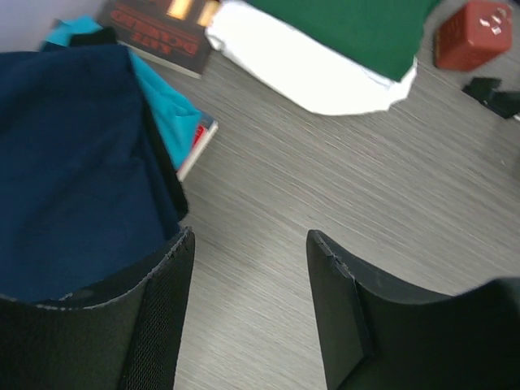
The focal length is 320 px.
Which side of centre, left or right, is the only one the book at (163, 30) is absent from?

Right

For a person standing where the camera is and facing the same way, which hand, left or right, is nearer to the book?

Left

